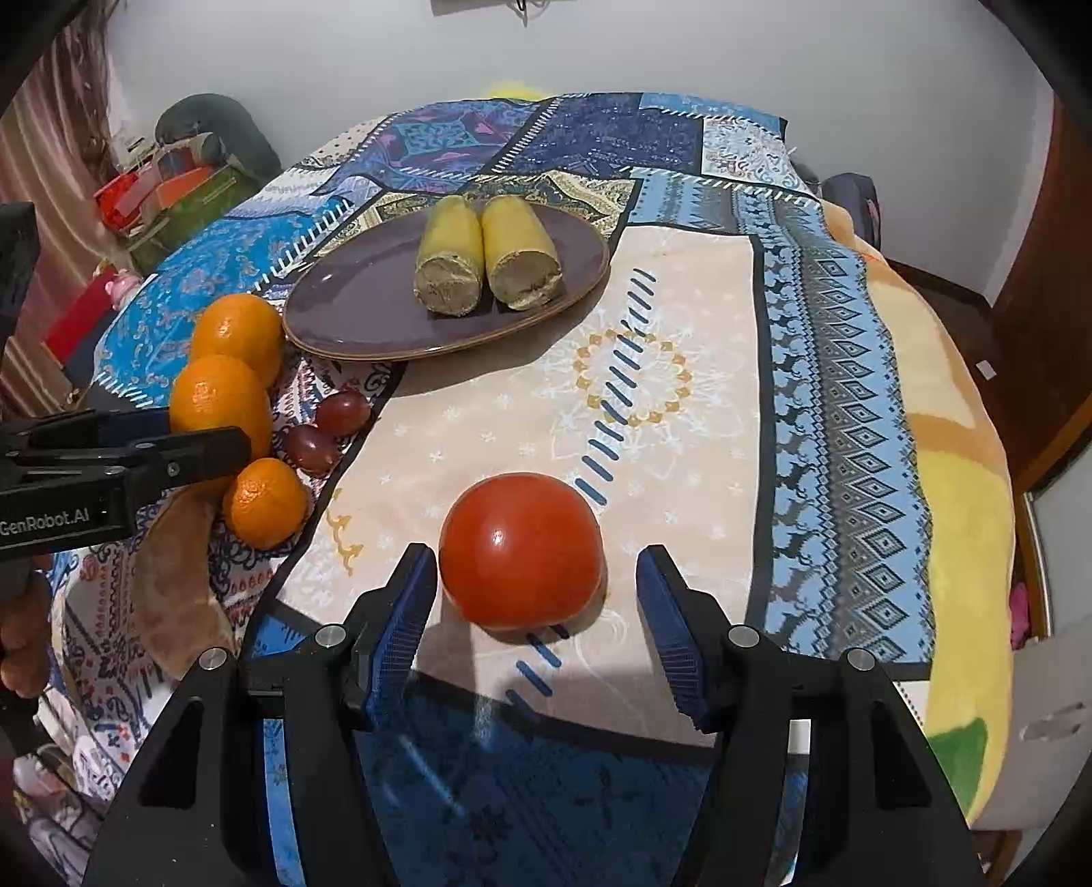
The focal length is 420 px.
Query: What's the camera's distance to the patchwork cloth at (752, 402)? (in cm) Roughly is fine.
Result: 17 centimetres
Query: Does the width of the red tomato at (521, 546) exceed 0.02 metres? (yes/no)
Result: Yes
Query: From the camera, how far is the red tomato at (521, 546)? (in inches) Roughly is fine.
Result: 4 inches
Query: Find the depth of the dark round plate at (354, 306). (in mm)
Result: 221 millimetres
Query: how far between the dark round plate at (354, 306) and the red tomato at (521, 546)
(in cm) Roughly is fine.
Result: 19 centimetres
